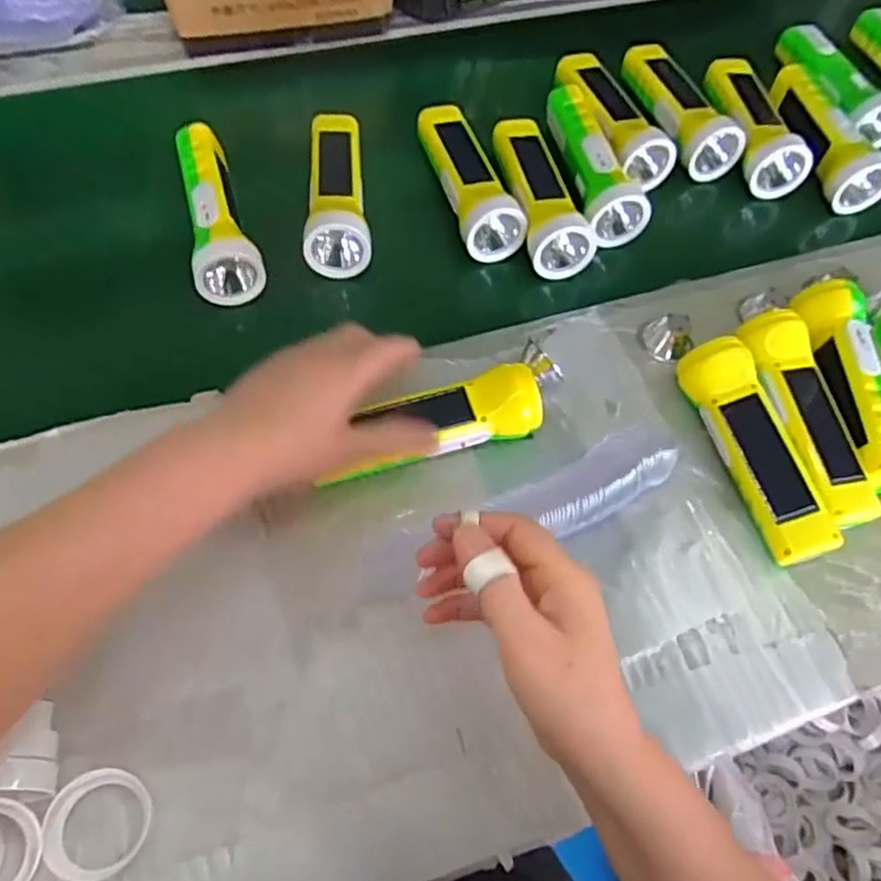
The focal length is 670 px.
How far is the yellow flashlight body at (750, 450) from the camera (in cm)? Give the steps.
Opposite edges: (702, 344), (811, 560)
Physical size: about 16.8 cm
Size in pixels = sqrt((811 - 702)^2 + (560 - 344)^2) = 242 px
Distance from the camera = focal length * physical size / size in pixels = 670 * 16.8 / 242 = 46.5 cm
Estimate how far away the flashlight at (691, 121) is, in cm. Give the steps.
Opposite edges: (637, 44), (725, 174)
Physical size: about 14.2 cm
Size in pixels = sqrt((725 - 637)^2 + (174 - 44)^2) = 157 px
Distance from the camera = focal length * physical size / size in pixels = 670 * 14.2 / 157 = 60.6 cm
